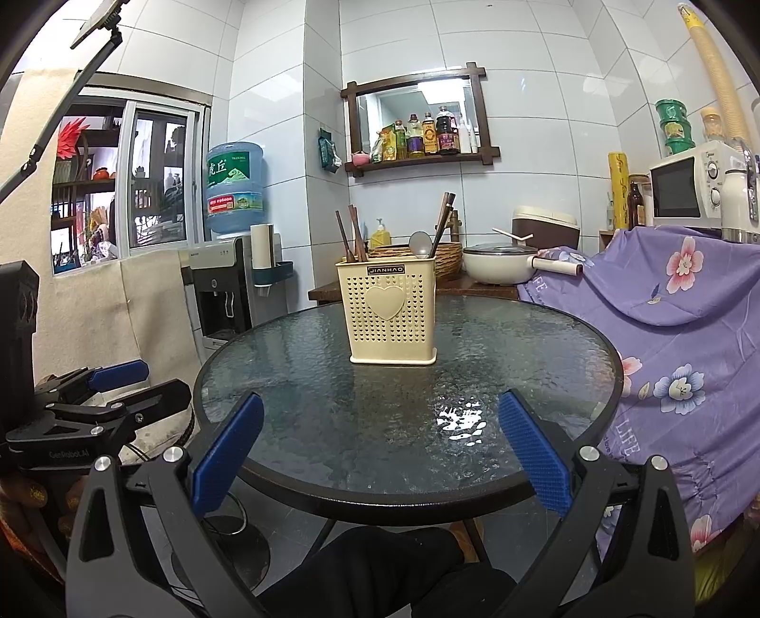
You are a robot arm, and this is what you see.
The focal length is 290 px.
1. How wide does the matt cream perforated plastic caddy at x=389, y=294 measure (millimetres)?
I'd put it at 132 mm.
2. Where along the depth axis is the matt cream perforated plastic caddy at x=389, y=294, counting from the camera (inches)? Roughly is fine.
It's about 16 in away.
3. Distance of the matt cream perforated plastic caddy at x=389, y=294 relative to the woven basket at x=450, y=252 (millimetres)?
roughly 710 mm
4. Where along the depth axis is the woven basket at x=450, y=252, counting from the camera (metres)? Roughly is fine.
Approximately 1.05 m.
